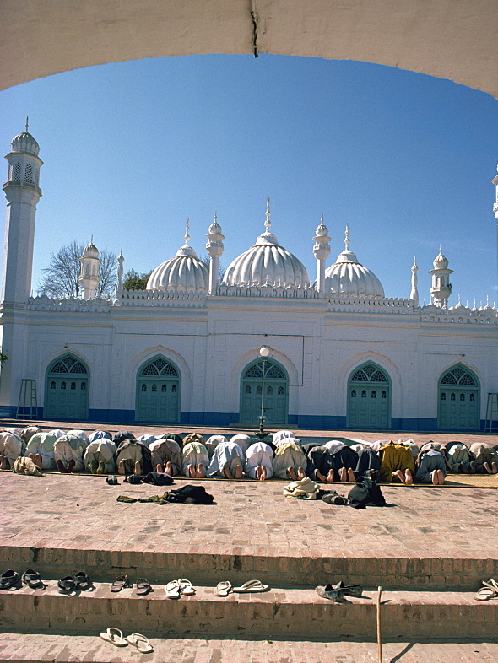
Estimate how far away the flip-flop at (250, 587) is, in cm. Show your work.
Opposite edges: (232, 589), (269, 587)
True size ≈ 31.5 cm
Apparent size = sqrt((269 - 232)^2 + (589 - 587)^2) = 37 px
Focal length ≈ 510 px
Depth = focal length * true size / apparent size = 510 * 31.5 / 37 = 434.2 cm
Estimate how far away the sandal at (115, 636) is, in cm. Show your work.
Opposite edges: (102, 632), (127, 645)
True size ≈ 22.1 cm
Apparent size = sqrt((127 - 102)^2 + (645 - 632)^2) = 28 px
Depth = focal length * true size / apparent size = 510 * 22.1 / 28 = 402.5 cm
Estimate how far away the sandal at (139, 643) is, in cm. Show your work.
Opposite edges: (130, 634), (152, 651)
True size ≈ 21.2 cm
Apparent size = sqrt((152 - 130)^2 + (651 - 634)^2) = 28 px
Depth = focal length * true size / apparent size = 510 * 21.2 / 28 = 386.1 cm
